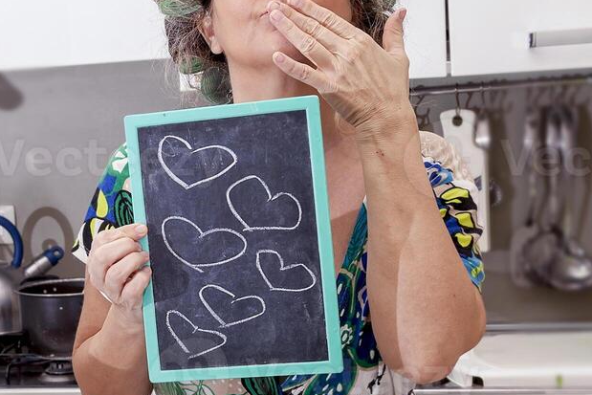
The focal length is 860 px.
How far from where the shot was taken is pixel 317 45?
2.35ft

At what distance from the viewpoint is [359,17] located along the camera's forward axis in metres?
0.81

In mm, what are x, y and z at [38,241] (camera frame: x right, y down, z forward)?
(-329, 56, 1082)

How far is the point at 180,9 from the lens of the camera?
2.73 ft

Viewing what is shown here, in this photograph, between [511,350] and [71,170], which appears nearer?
[71,170]

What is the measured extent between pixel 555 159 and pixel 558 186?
0.17 ft

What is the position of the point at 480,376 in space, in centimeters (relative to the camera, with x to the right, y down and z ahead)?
(25, 24, 118)

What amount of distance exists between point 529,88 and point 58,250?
815mm

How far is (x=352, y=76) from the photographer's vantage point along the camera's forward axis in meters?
0.71

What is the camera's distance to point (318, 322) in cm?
73

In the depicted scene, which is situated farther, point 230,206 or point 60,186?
point 60,186

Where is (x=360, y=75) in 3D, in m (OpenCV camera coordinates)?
(0.05, -0.10, 0.71)

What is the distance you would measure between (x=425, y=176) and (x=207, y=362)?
0.25 meters

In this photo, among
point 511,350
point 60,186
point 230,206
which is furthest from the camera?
point 511,350

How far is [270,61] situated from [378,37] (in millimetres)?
129

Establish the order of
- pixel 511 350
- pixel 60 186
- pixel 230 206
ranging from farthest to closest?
1. pixel 511 350
2. pixel 60 186
3. pixel 230 206

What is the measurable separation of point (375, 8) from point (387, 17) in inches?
0.6

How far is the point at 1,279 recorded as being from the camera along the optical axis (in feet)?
3.51

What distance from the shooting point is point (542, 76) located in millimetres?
1417

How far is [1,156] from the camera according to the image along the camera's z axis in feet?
3.66

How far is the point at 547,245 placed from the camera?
151cm

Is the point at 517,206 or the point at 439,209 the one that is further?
the point at 517,206

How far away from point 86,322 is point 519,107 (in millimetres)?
888
